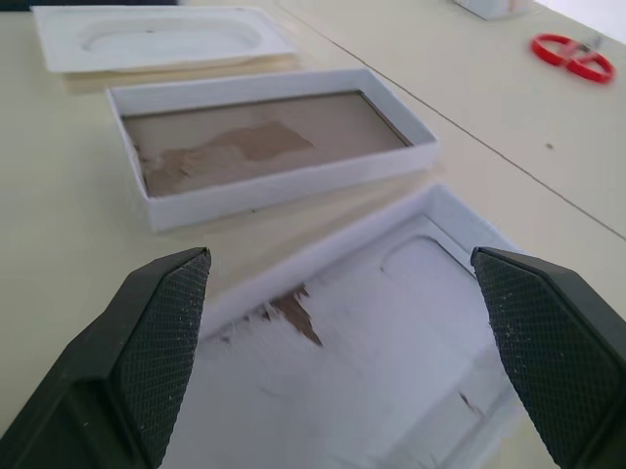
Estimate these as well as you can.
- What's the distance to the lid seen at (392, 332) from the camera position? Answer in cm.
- It's 19.2 centimeters away.
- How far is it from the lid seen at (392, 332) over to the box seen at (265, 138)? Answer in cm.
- Looks like 15.0 centimeters.
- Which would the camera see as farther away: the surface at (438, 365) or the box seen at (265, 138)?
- The box seen at (265, 138).
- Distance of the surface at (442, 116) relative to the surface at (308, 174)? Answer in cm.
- It's about 18.2 centimeters.
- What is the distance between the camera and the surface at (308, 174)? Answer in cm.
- Roughly 22.4 centimeters.
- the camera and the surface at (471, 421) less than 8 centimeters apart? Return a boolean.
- false
